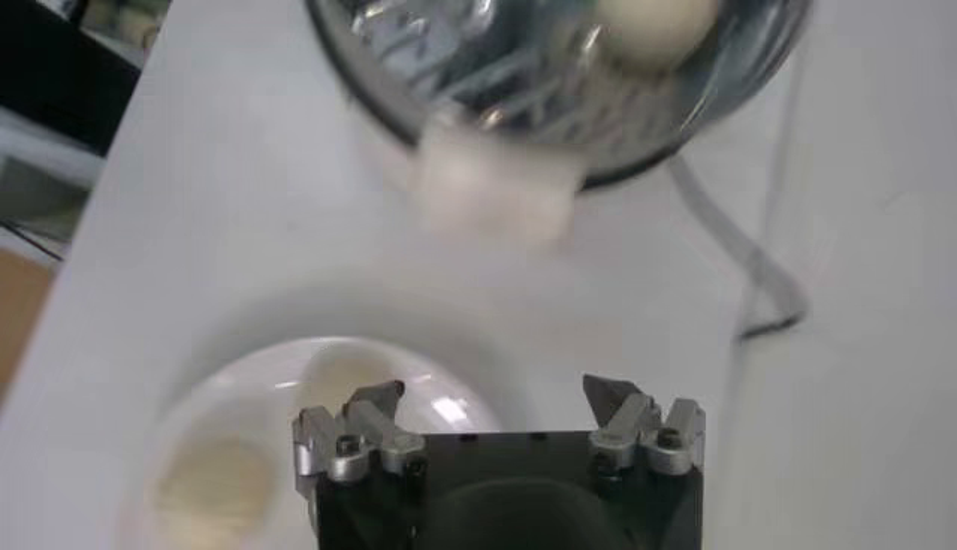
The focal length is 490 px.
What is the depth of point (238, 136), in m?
0.425
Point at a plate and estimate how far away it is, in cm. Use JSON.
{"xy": [239, 389], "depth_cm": 38.6}
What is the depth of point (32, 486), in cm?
37.7
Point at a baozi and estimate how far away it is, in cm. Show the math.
Position in the image: (651, 23)
Endpoints: (606, 36), (705, 36)
Apparent size = 705 - 606 = 99 px
Physical size ≈ 5.9 cm
Distance from the camera = focal length × physical size / apparent size = 490 × 5.9 / 99 = 29.2 cm
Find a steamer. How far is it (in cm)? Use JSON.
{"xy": [374, 75], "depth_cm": 29.6}
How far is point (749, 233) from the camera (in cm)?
48.8
